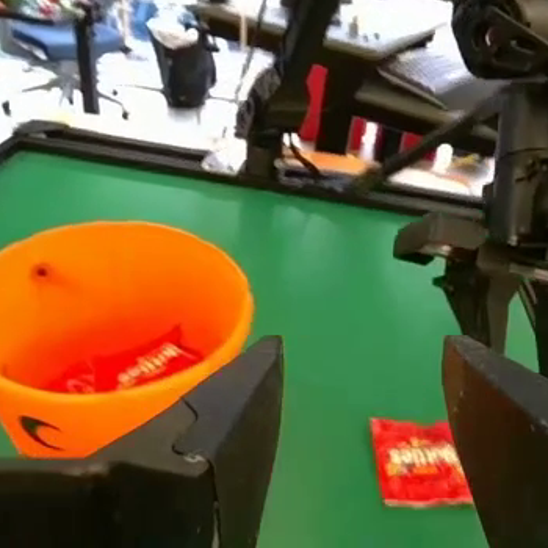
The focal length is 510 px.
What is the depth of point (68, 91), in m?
2.825
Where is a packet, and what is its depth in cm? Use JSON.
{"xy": [418, 461], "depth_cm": 40.6}
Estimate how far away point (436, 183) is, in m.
0.827
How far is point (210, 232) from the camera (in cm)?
64.2
